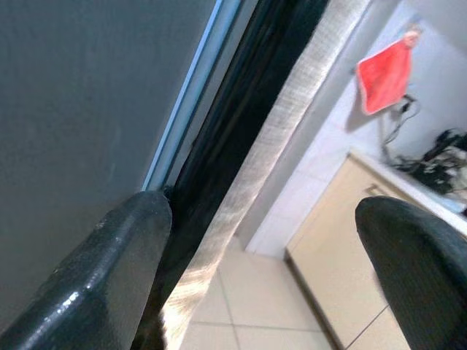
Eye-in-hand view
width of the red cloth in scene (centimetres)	17.4
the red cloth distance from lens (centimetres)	96.9
